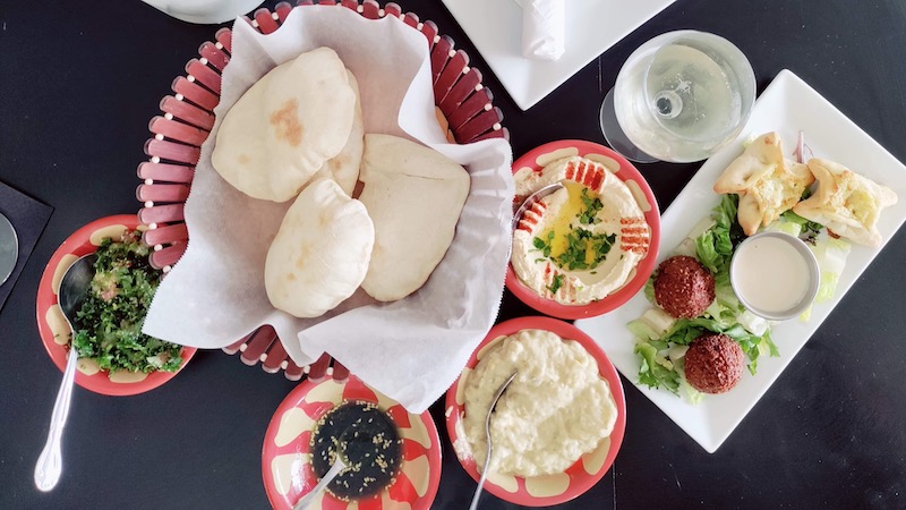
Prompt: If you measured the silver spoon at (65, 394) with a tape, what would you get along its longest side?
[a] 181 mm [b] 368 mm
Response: a

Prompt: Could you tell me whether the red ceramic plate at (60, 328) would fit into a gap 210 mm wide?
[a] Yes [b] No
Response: a

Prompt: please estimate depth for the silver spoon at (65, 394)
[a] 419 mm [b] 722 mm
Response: b

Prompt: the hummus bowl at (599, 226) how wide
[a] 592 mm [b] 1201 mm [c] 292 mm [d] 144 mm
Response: d

